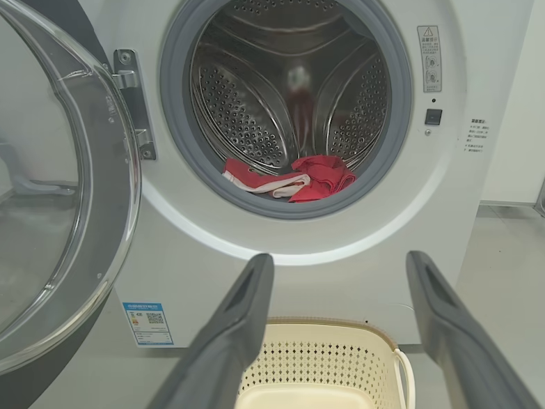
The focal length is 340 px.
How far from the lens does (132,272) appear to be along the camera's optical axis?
1.924ft

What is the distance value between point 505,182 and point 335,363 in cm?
95.3

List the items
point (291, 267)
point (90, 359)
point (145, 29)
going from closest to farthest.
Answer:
point (145, 29) < point (291, 267) < point (90, 359)

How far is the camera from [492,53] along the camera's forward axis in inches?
15.17

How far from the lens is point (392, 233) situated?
1.659ft

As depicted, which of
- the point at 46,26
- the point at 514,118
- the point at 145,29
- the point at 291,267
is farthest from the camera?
the point at 514,118

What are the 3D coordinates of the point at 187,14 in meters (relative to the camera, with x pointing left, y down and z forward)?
(0.100, -0.228, 0.440)

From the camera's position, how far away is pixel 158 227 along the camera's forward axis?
54.5cm

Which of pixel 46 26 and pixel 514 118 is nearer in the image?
pixel 46 26

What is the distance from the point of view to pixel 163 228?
54.5cm

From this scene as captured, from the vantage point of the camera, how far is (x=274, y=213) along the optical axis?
1.750 ft

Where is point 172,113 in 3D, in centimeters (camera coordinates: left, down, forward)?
(12.9, -11.9, 48.9)

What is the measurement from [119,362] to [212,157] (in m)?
0.45

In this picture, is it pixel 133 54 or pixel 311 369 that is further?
pixel 311 369

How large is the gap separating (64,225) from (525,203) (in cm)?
136.3

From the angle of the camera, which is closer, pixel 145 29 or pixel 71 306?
pixel 71 306

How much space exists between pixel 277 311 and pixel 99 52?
17.51 inches

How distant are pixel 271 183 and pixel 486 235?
0.91 m

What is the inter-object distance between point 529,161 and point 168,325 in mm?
1194

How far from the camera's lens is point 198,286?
23.10 inches

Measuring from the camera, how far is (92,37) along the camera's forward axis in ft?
1.34

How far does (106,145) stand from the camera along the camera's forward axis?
1.205 feet

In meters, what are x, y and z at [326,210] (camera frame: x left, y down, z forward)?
(-0.083, 0.010, 0.518)
